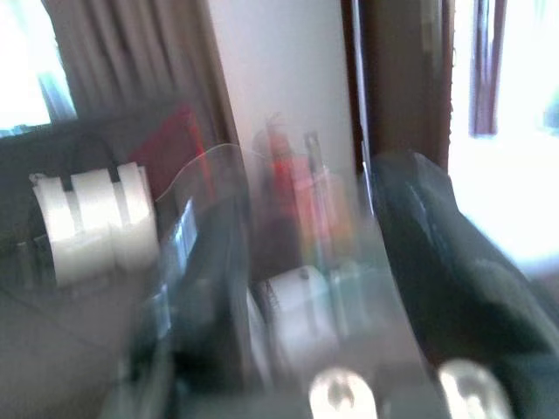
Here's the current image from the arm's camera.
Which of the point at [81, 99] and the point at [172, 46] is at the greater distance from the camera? the point at [172, 46]
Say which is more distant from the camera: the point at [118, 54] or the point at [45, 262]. the point at [118, 54]
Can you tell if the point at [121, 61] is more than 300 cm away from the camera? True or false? false
